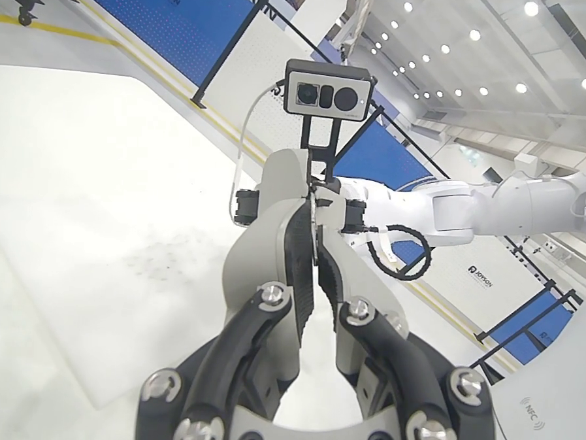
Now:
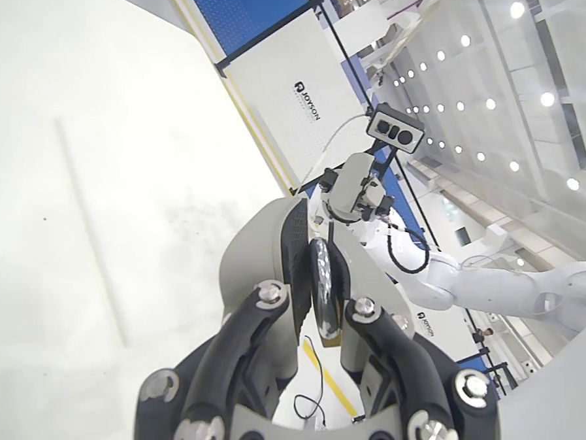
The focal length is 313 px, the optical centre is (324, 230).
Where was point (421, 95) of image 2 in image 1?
[402, 54]
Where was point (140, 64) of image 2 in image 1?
[71, 122]
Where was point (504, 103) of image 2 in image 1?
[489, 29]
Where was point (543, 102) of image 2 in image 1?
[528, 13]
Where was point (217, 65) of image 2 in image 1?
[192, 99]
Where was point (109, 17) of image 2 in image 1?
[25, 90]
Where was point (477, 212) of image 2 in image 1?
[498, 147]
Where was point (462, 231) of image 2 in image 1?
[490, 171]
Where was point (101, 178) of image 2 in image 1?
[38, 245]
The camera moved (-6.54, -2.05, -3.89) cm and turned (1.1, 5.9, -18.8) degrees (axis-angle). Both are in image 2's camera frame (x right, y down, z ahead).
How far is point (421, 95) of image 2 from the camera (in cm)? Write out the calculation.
In image 1: (402, 54)
Lens distortion: small
With the camera's turn undone = (402, 54) rotated by (-1.1, -5.9, 18.8) degrees = (418, 95)
Disparity in x = 418 - 421 = -3 px, too small to triangulate
Depth: about 661.9 cm
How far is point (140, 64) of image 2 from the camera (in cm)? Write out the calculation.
In image 1: (71, 122)
Lens distortion: too large to triangulate
Depth: about 40.8 cm
